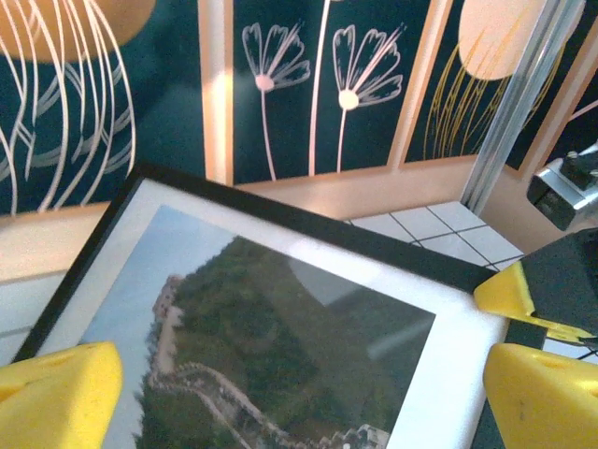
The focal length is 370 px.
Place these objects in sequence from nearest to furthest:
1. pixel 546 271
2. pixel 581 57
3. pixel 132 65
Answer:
pixel 546 271 < pixel 132 65 < pixel 581 57

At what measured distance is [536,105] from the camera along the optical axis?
28.41 inches

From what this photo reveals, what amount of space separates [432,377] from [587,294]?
10.4 centimetres

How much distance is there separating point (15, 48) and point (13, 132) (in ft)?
0.318

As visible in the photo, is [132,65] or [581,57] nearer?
[132,65]

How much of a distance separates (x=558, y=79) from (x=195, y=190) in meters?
0.710

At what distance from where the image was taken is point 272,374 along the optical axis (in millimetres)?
268

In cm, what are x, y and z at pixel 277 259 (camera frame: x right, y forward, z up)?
(-1.6, 30.5, -2.7)

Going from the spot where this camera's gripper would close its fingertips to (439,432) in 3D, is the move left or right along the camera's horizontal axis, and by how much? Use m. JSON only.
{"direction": "right", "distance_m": 0.088}

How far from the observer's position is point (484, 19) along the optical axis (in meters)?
0.613

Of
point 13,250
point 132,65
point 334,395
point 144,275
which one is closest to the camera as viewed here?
point 334,395

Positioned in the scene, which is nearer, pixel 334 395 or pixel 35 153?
pixel 334 395

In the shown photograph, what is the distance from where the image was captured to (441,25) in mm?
588

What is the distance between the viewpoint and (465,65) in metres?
0.656

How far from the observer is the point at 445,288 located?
0.867 feet

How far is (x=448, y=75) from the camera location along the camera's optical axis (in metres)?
0.653

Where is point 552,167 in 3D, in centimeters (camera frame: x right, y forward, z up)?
(18.1, 25.9, 4.2)

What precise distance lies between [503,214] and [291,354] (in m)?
0.734

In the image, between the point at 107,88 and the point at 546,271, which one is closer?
the point at 546,271

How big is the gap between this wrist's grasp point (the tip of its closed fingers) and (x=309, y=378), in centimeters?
18.3

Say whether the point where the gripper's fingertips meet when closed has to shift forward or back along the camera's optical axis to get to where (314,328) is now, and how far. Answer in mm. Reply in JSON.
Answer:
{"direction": "forward", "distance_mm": 181}

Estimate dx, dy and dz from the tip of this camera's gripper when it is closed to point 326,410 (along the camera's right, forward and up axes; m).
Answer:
(0.019, 0.157, -0.091)

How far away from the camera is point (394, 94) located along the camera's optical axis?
2.069 ft

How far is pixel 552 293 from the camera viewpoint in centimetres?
21.6

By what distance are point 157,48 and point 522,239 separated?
0.781 meters

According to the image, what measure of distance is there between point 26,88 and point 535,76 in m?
0.822

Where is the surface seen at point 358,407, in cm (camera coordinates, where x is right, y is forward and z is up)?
(4.1, 24.7, -12.1)
